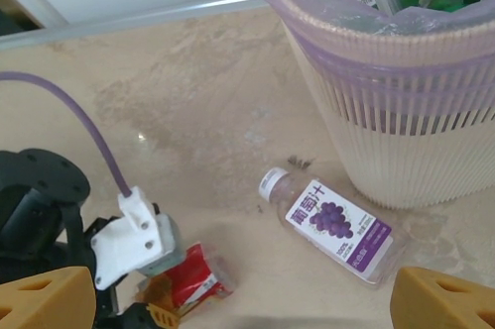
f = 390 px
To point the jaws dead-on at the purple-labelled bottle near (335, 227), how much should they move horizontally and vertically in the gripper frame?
right by 9.1 cm / down by 17.5 cm
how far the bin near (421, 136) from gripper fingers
19.9 cm
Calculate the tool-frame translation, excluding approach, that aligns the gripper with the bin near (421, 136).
right by 11.4 cm / down by 3.6 cm
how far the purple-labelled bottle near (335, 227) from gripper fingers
31.1 cm
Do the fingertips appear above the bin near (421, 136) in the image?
no
